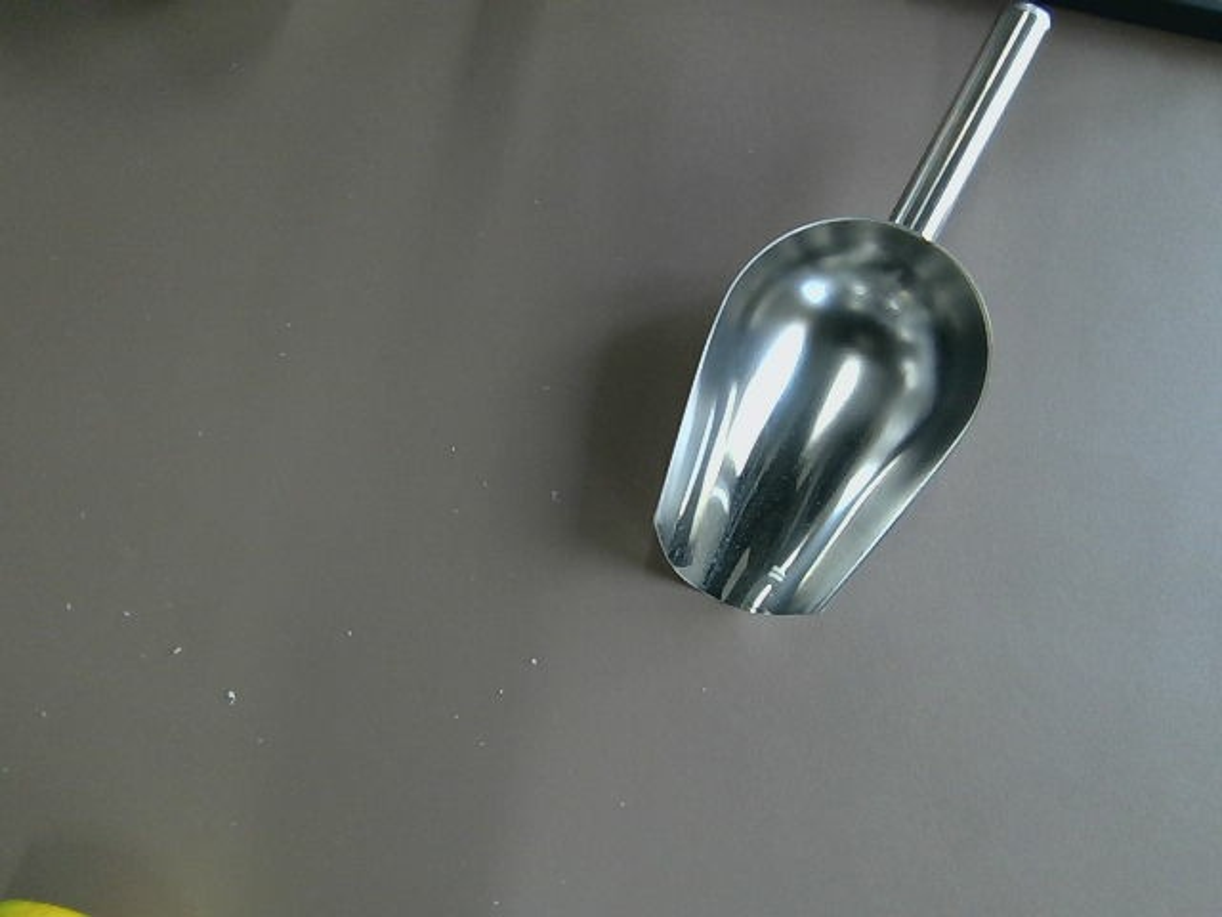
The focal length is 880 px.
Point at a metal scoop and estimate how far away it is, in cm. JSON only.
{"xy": [842, 371], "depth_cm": 33.0}
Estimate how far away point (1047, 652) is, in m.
0.33
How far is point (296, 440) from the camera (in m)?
0.34
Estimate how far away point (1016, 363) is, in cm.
34.9
